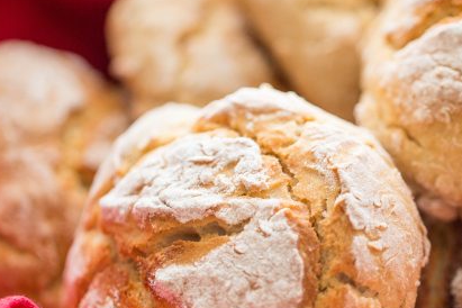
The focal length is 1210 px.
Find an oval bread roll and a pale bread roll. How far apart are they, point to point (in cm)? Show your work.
Oval bread roll: at (182, 36), depth: about 42.0 cm
Pale bread roll: at (19, 162), depth: about 40.1 cm
Difference in the image plane: about 6.8 cm
Depth difference = 42.0 - 40.1 = 1.9 cm
Distance = sqrt(difference in the image plane^2 + depth difference^2) = sqrt(6.8^2 + 1.9^2) = 7.1 cm
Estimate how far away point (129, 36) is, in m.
0.42
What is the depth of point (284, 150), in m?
0.34
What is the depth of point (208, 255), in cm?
32.2
